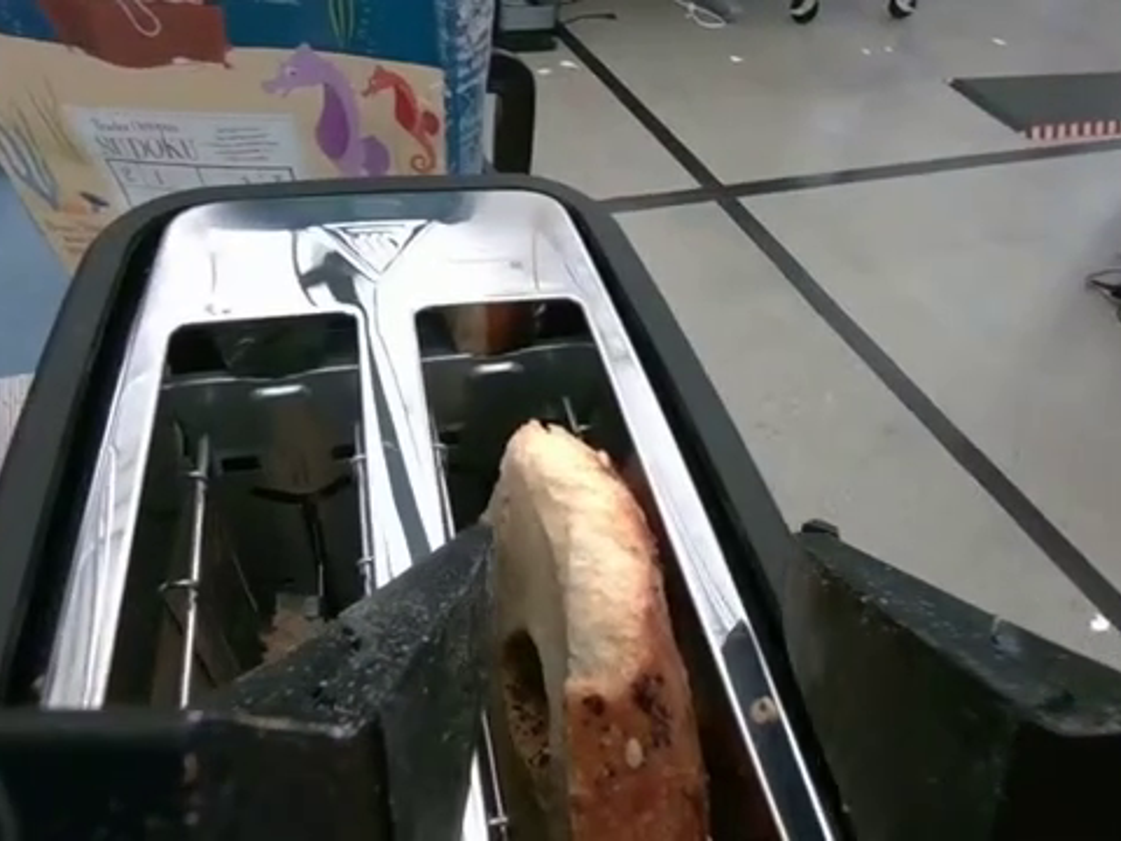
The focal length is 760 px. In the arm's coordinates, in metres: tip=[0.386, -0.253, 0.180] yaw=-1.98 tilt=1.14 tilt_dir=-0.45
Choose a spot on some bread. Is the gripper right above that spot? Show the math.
Bread: pixel (592, 711)
Where the gripper would land: (635, 552)
Error right in the image ≈ -0.008 m
Error up in the image ≈ -0.025 m
Image right, in the arm's axes = (cos(yaw), sin(yaw)) = (cos(-1.98), sin(-1.98)) = (-0.398, -0.917)
Image up, in the arm's axes = (-sin(yaw), cos(yaw)) = (0.917, -0.398)
Move = error right * image right + error up * image up = -0.008 * (-0.398, -0.917) + (-0.025) * (0.917, -0.398) = (-0.020, 0.017) m
Goal = tip + move = (0.386, -0.253) + (-0.020, 0.017) = (0.366, -0.236) m
Length of the move = sqrt((-0.020)^2 + 0.017^2) = 0.026 m
Lined up (within 0.02 m)? 0.026 >= 0.02, so no
